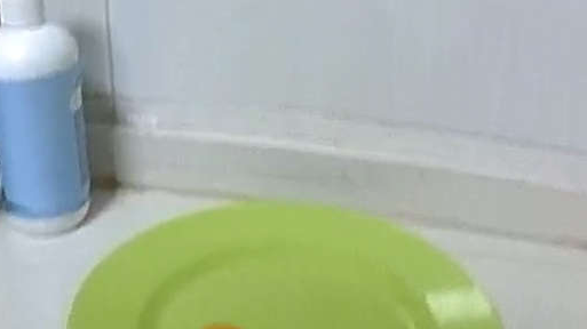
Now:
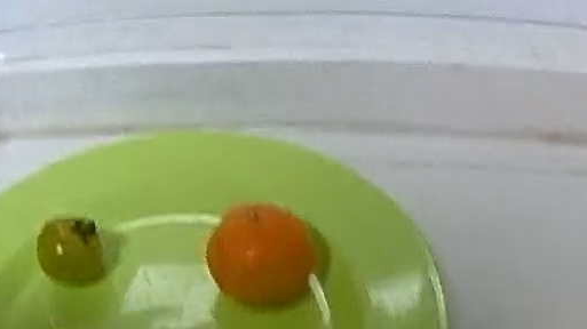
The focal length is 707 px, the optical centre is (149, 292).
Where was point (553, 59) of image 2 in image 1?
out of view
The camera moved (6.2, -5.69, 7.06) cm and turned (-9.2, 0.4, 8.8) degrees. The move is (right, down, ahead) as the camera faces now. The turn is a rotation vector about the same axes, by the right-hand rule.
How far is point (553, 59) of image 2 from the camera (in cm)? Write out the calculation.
In image 1: out of view, so can't triangulate
Depth ≈ 30.6 cm
